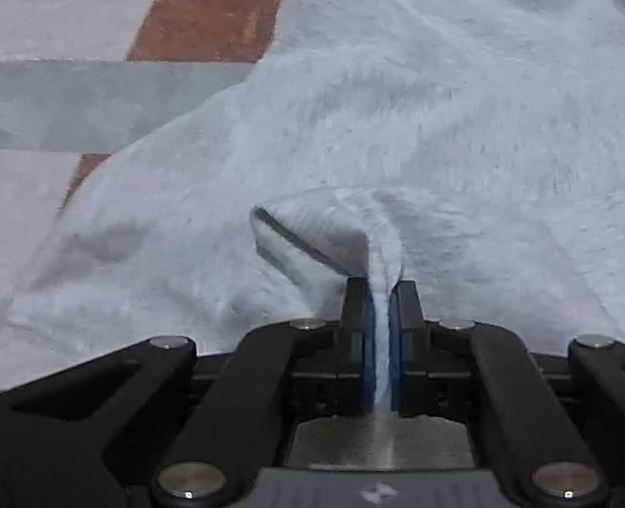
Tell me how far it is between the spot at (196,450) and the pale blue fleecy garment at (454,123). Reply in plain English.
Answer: The direct distance between the spot at (196,450) and the pale blue fleecy garment at (454,123) works out to 18.4 centimeters.
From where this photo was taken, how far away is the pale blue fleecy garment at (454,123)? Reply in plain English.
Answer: In this image, the depth of the pale blue fleecy garment at (454,123) is roughly 22.9 centimeters.
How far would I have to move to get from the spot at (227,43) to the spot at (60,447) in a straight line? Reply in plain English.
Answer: The Euclidean distance from the spot at (227,43) to the spot at (60,447) measures 25.4 centimeters.
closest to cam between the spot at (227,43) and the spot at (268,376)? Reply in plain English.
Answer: Of the spot at (227,43) and the spot at (268,376), the shallower in depth is the spot at (268,376).
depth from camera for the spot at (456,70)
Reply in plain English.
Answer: In this image, the depth of the spot at (456,70) is roughly 24.8 centimeters.
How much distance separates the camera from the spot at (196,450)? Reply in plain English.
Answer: Looking through the camera, the spot at (196,450) is about 7.3 centimeters away.
